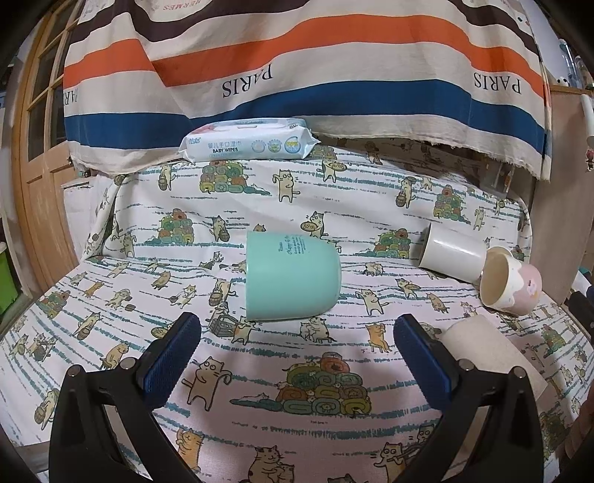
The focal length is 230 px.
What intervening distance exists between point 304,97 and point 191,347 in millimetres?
406

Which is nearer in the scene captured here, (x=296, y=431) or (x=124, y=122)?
(x=296, y=431)

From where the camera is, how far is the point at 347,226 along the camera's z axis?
37.1cm

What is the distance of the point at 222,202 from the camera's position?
342 millimetres

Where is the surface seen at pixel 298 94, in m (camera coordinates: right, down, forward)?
(0.005, -0.273, 0.342)

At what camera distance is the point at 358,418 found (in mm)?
135

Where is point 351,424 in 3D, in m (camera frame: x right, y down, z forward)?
(0.042, 0.133, 0.131)

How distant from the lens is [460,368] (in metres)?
0.06

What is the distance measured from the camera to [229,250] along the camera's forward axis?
365 millimetres

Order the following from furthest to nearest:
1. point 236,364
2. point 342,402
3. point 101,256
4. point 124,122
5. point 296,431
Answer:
point 101,256 > point 124,122 > point 236,364 > point 342,402 > point 296,431

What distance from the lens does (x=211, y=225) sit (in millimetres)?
362

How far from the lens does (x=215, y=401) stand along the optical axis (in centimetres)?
14.2

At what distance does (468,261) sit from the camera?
0.29 meters

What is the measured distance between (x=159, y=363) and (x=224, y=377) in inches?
4.70

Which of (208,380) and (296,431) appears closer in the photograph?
(296,431)

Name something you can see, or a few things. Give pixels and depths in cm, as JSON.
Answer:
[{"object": "striped hanging cloth", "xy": [297, 67], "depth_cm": 30.9}, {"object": "cat-print cloth", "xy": [260, 409], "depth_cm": 14.2}]

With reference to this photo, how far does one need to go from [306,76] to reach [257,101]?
105 mm

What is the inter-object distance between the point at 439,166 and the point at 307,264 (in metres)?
0.45
